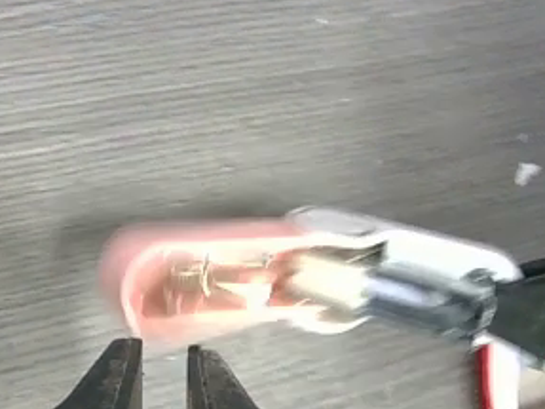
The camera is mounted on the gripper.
Question: the depth at the surface at (75,238)? Reply in plain English.
Answer: The picture puts the surface at (75,238) at a depth of 21.2 cm.

Question: Say how far the surface at (149,408) is from the surface at (75,238). Reply in plain English.
Answer: The Euclidean distance from the surface at (149,408) to the surface at (75,238) measures 5.7 cm.

Question: How far does the camera sit from the surface at (149,408)? Reply in plain English.
Answer: The range from the camera to the surface at (149,408) is 22.3 cm.

Question: Tell me the distance from the camera to the surface at (90,153). Reply in plain English.
Answer: The range from the camera to the surface at (90,153) is 21.3 cm.

Question: The surface at (319,105) — depth? Reply in plain English.
Answer: The picture puts the surface at (319,105) at a depth of 24.5 cm.

Question: ok so the surface at (517,295) and the surface at (344,347), which one is further away from the camera in this shot
Reply in plain English.
Answer: Between the surface at (517,295) and the surface at (344,347), the object deeper in the scene is the surface at (344,347).

Question: Is it more than 50 cm from the camera to the surface at (253,187)? Write 1 for yes and 0 for no.
Answer: 0

